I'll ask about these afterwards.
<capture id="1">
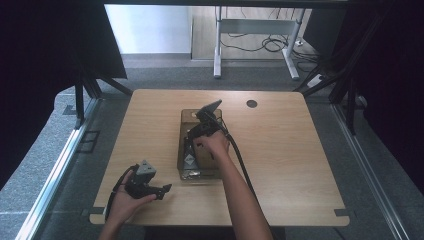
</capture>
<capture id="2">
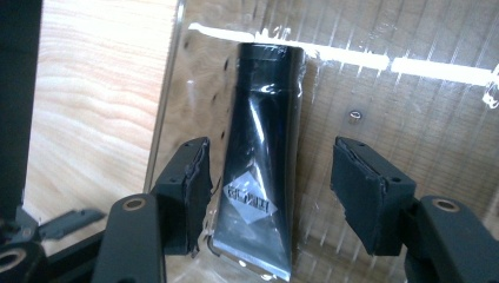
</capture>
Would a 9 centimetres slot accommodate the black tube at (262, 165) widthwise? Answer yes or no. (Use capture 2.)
Yes
